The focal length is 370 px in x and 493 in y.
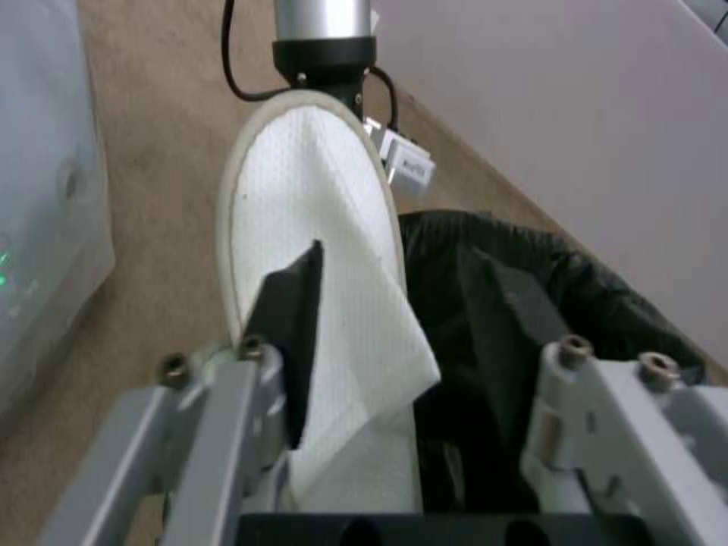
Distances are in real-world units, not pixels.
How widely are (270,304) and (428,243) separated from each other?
19.5cm

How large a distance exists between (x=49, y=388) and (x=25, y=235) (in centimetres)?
18.8

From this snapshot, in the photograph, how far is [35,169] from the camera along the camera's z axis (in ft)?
0.893

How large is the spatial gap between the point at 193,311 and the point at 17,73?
10.53 inches

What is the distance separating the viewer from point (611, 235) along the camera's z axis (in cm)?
93.6

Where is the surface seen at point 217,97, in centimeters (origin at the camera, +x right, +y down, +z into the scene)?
(-26.2, -23.7, 65.8)

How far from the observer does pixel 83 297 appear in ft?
1.219

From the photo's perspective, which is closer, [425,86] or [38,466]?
[38,466]

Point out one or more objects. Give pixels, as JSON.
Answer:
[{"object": "slipper", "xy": [311, 211]}]

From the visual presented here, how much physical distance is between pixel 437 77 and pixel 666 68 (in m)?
0.445

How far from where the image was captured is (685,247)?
0.902m

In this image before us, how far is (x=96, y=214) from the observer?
1.151 feet

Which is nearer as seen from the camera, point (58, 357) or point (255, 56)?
point (58, 357)

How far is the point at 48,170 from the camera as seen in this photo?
28.3cm

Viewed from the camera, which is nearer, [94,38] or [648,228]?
[94,38]

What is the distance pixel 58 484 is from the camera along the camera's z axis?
1.215 ft

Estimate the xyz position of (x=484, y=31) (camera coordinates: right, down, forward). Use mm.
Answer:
(253, -382, 773)

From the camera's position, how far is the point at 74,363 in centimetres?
41.1
